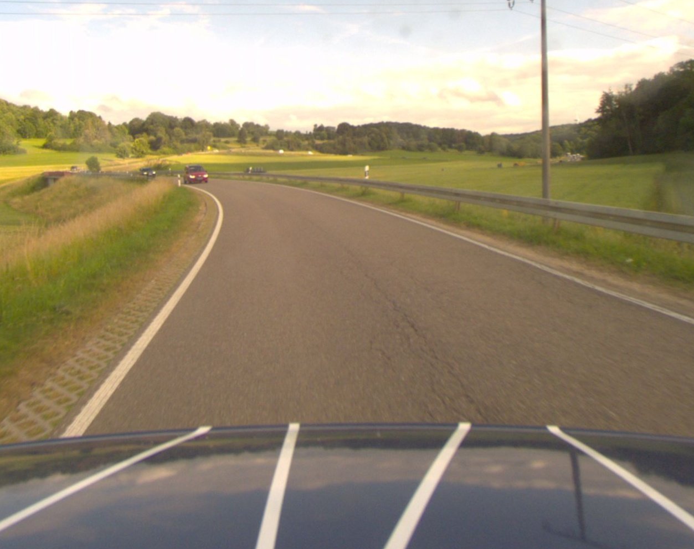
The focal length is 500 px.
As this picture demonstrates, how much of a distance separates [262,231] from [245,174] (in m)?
36.9

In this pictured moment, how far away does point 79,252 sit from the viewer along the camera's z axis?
376 inches

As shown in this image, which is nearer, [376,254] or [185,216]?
[376,254]

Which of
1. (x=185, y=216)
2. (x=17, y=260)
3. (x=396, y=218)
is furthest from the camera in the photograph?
(x=185, y=216)

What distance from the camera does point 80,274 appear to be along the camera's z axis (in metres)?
8.54

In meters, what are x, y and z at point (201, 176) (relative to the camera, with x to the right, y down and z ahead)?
(-13.82, -8.91, 45.09)

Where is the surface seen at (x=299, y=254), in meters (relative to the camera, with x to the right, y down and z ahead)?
(-0.92, -0.38, 9.30)

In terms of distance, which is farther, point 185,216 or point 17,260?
point 185,216

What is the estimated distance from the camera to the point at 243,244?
10751 mm

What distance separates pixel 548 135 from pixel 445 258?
27017 mm

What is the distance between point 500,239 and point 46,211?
7372 cm

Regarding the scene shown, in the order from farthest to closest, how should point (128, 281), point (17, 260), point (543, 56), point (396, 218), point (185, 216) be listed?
point (543, 56) > point (185, 216) > point (396, 218) > point (17, 260) > point (128, 281)

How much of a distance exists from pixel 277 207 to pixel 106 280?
11768mm

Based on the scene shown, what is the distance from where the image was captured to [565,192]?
73174 mm

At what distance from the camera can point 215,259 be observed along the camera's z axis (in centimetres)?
920

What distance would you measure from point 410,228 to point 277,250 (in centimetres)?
361

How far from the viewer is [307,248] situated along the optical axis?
9.99 metres

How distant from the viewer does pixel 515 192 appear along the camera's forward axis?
3058 inches

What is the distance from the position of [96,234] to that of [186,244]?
11.6 feet

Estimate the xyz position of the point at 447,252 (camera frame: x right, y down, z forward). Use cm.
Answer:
(170, -43, 919)

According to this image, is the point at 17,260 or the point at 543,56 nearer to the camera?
the point at 17,260

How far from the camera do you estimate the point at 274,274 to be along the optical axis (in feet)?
25.7

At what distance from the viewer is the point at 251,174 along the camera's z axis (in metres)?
45.5
